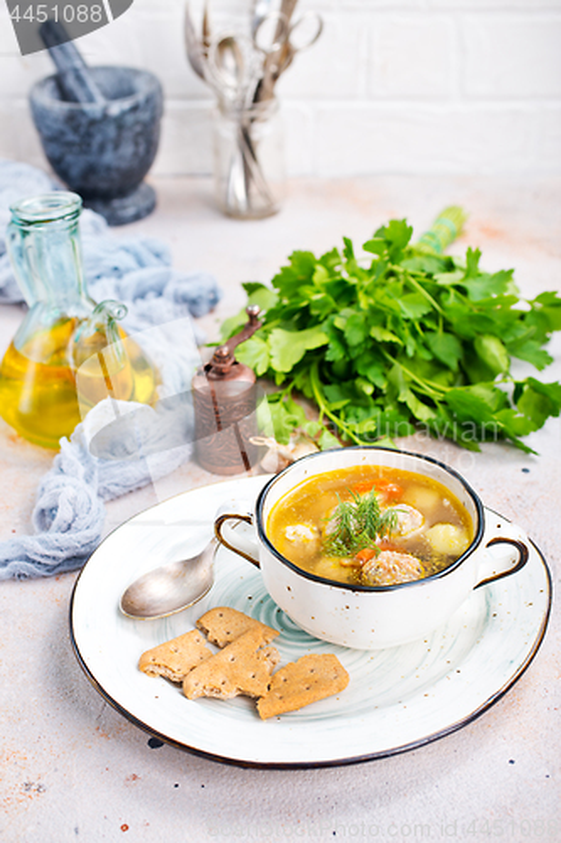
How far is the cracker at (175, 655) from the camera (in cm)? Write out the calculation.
Edge pixels: (139, 670), (204, 638)
True size: about 5.5 cm
Size in pixels = sqrt((204 - 139)^2 + (670 - 638)^2) = 72 px
Focal length: about 740 px
Distance from the camera = focal length * true size / size in pixels = 740 * 5.5 / 72 = 56.5 cm
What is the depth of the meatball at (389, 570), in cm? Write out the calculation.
Edge pixels: (361, 570), (424, 570)
True size: about 4.7 cm
Size in pixels = 424 - 361 = 63 px
Distance from the camera = focal length * true size / size in pixels = 740 * 4.7 / 63 = 55.2 cm
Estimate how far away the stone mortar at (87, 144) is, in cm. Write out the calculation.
Edge pixels: (109, 66), (110, 224)
True size: about 30.7 cm
Size in pixels = sqrt((110 - 109)^2 + (224 - 66)^2) = 158 px
Distance from the camera = focal length * true size / size in pixels = 740 * 30.7 / 158 = 143.8 cm
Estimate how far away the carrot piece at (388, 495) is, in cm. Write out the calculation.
Edge pixels: (377, 496), (402, 489)
True size: about 2.2 cm
Size in pixels = sqrt((402 - 377)^2 + (496 - 489)^2) = 26 px
Distance from the camera = focal length * true size / size in pixels = 740 * 2.2 / 26 = 62.6 cm
